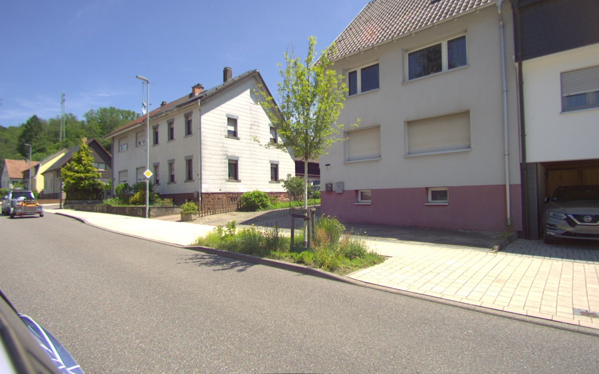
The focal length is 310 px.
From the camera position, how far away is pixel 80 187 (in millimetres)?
31505

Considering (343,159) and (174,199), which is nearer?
(343,159)

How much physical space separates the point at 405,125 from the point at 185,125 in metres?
15.9

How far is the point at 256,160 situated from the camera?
24198 millimetres

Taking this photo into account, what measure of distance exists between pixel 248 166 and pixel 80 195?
20.4 metres

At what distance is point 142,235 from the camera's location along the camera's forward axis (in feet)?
36.6

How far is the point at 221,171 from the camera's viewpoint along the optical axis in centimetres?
2165

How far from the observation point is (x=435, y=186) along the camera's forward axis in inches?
427

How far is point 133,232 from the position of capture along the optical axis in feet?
39.2

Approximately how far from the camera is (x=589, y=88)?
8.47m

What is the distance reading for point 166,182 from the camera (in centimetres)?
2365

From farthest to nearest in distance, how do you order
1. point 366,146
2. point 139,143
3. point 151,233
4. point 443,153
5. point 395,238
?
point 139,143
point 366,146
point 151,233
point 443,153
point 395,238

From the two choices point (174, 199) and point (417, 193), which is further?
point (174, 199)

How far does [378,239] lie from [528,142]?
522cm

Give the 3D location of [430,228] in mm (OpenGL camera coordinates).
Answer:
(4684, -1440, -10767)

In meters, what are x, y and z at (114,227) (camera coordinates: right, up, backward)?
(-8.15, -1.83, -14.10)

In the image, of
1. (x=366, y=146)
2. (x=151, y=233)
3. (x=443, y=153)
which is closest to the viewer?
(x=443, y=153)

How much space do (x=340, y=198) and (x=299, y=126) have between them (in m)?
7.39

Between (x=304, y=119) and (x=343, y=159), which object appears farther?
(x=343, y=159)

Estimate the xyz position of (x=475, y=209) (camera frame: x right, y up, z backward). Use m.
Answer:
(5.82, -0.73, -10.01)

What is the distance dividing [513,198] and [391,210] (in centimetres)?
388

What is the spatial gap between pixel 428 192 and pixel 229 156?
14.7 m

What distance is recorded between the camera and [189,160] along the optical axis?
861 inches
